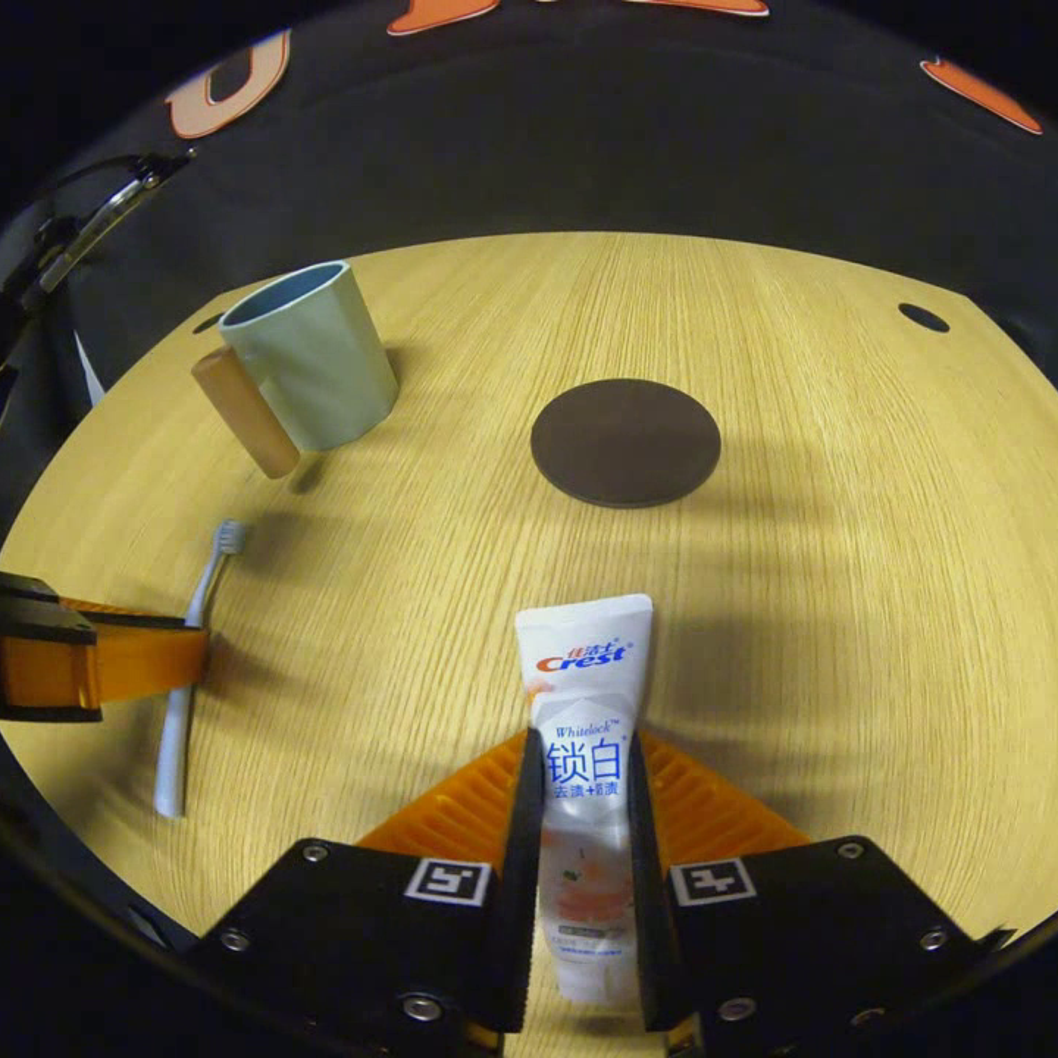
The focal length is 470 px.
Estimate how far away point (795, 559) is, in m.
0.168
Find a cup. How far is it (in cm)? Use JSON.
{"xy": [313, 360], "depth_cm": 17.6}
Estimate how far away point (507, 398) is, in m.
0.228
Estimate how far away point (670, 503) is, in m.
0.186
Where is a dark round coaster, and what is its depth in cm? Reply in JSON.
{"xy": [626, 441], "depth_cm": 20.3}
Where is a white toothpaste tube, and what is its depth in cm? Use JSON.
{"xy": [582, 691], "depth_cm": 14.1}
